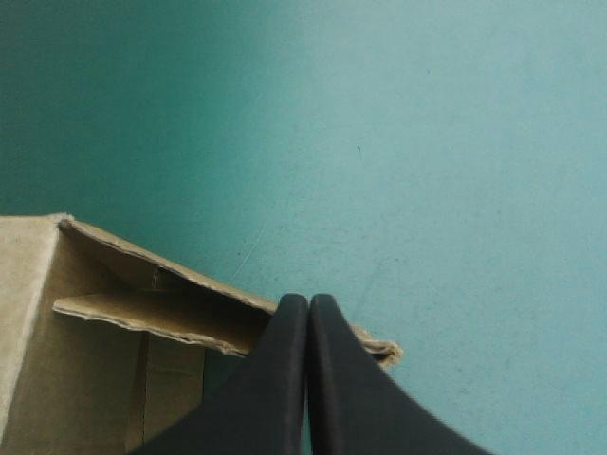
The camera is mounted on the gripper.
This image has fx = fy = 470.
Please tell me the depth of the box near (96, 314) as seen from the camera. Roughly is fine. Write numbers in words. Thirteen centimetres
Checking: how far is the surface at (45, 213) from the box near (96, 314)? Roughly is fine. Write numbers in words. Twenty-four centimetres
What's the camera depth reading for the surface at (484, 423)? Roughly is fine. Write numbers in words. Twenty-eight centimetres
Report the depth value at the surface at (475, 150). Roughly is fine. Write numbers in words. Thirty-four centimetres
